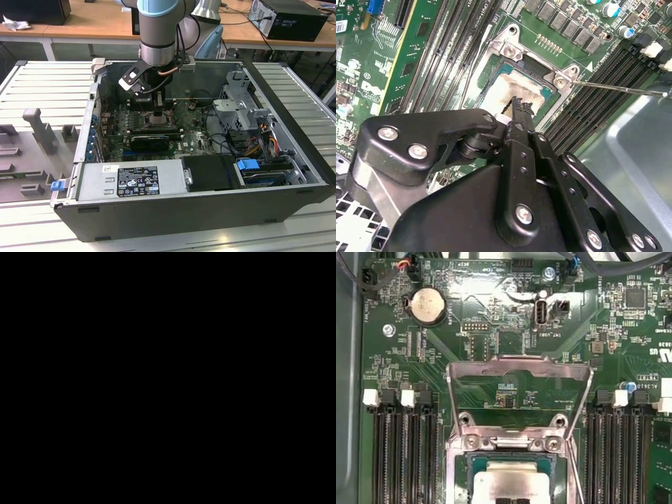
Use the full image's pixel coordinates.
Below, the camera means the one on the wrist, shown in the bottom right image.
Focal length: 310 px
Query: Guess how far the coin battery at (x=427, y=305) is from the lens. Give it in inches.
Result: 7.1
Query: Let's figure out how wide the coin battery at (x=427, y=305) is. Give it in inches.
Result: 0.9
